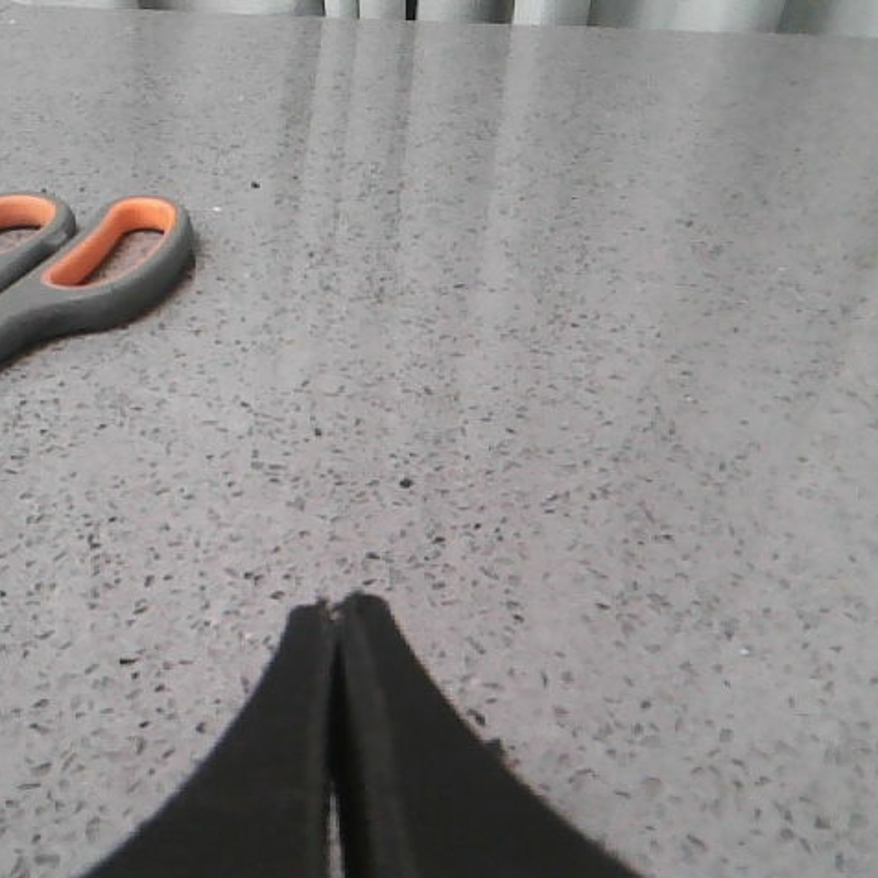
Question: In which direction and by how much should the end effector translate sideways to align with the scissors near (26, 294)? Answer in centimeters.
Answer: left: 8.5 centimeters

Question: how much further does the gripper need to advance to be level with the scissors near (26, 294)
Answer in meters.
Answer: 0.146 meters

